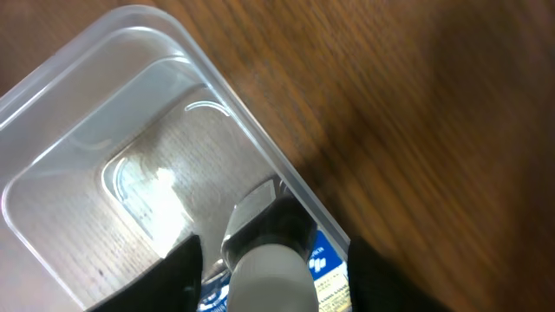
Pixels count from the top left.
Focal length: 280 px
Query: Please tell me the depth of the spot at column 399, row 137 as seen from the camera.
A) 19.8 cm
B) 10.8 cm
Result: A) 19.8 cm
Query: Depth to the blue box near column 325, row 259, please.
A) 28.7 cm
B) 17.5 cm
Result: B) 17.5 cm
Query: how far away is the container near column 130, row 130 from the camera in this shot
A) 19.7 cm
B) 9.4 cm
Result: A) 19.7 cm
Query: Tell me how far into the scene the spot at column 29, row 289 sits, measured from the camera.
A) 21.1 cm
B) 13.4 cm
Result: A) 21.1 cm
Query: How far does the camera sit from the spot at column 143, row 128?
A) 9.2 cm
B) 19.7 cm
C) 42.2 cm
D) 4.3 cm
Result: B) 19.7 cm
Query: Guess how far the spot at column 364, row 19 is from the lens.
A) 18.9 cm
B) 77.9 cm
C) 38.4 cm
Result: A) 18.9 cm
